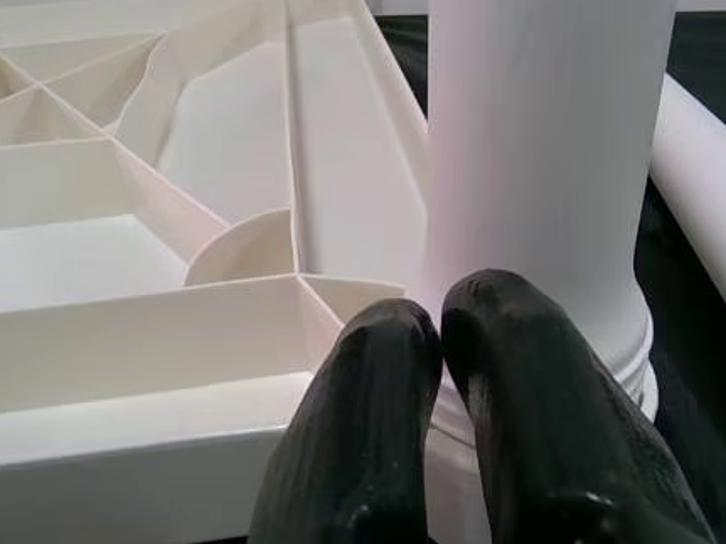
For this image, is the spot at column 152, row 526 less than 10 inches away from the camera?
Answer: yep
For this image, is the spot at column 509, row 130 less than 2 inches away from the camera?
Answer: nope
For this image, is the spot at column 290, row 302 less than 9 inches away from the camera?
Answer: yep
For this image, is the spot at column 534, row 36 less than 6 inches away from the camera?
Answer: yep
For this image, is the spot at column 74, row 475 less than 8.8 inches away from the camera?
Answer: yep
